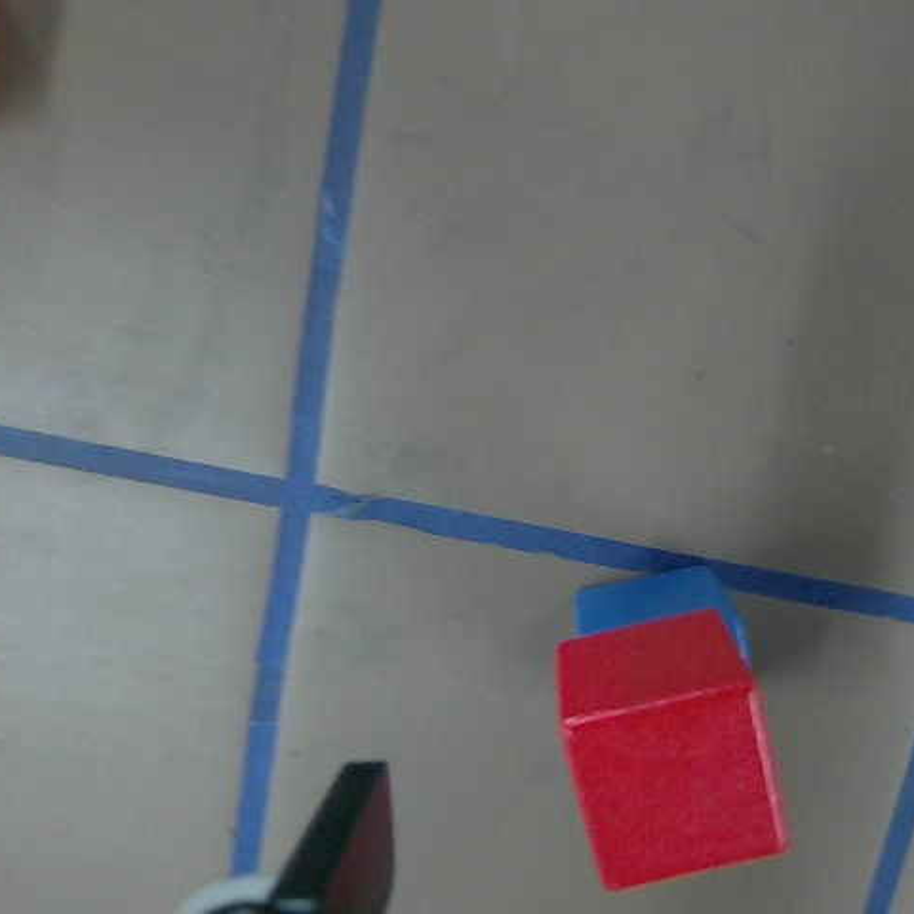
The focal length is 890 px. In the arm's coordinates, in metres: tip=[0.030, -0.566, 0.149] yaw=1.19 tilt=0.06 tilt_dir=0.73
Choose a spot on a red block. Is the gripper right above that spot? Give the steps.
Red block: at (663, 724)
Where the gripper would land: (624, 656)
Offset right in the picture ≈ 0.007 m
Offset up in the picture ≈ -0.009 m
Picture right, in the arm's axes = (cos(yaw), sin(yaw)) = (cos(1.19), sin(1.19)) = (0.372, 0.928)
Picture up, in the arm's axes = (-sin(yaw), cos(yaw)) = (-0.928, 0.372)
Move = offset right × picture right + offset up × picture up = 0.007 × (0.372, 0.928) + (-0.009) × (-0.928, 0.372) = (0.011, 0.003) m
Goal = tip + move = (0.030, -0.566) + (0.011, 0.003) = (0.041, -0.563) m
Length of the move = √(0.011² + 0.003²) = 0.011 m
Lined up (within 0.02 m)? 0.011 < 0.02, so yes
